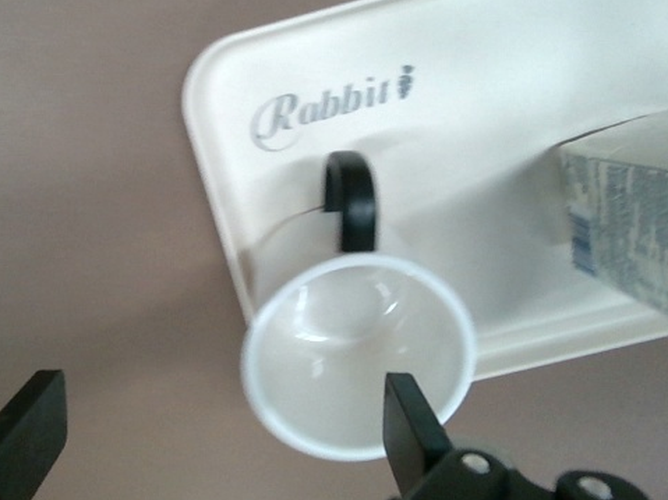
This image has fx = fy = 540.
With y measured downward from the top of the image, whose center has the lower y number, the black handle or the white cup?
the black handle
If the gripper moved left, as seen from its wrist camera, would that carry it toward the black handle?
no
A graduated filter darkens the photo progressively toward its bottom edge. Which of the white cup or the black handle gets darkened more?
the white cup
